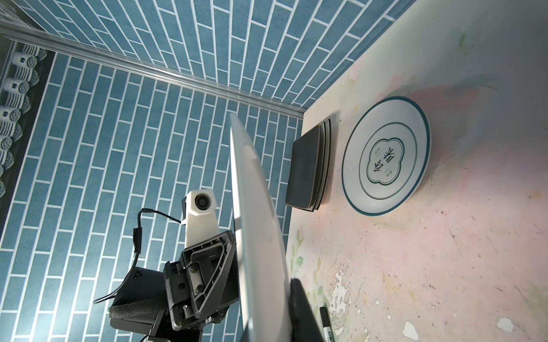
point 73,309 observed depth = 0.575 metres
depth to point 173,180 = 0.671 metres
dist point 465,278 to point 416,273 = 0.053 metres
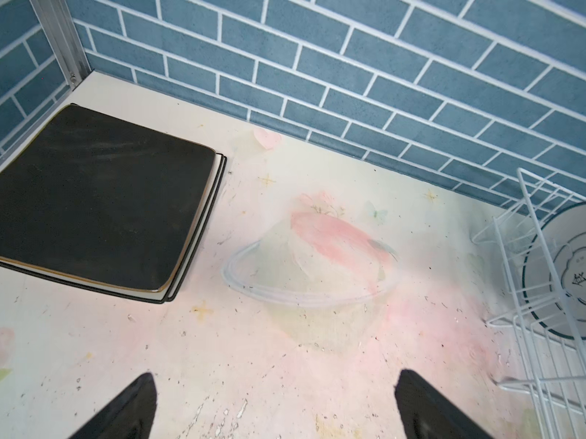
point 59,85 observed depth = 0.425 metres
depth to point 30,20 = 0.367 metres
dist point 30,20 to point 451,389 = 0.772 metres
